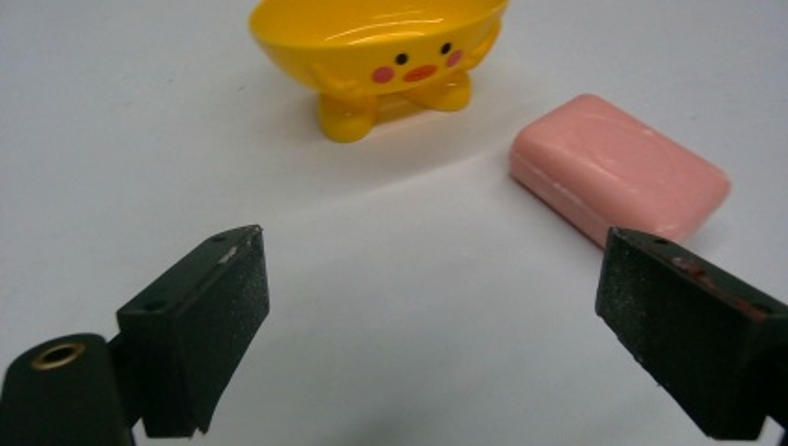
Should a person facing the camera turn right to look at the soap at pixel (x=617, y=170)? no
Swinging the camera right or left: which one points it more at the soap at pixel (x=617, y=170)? right
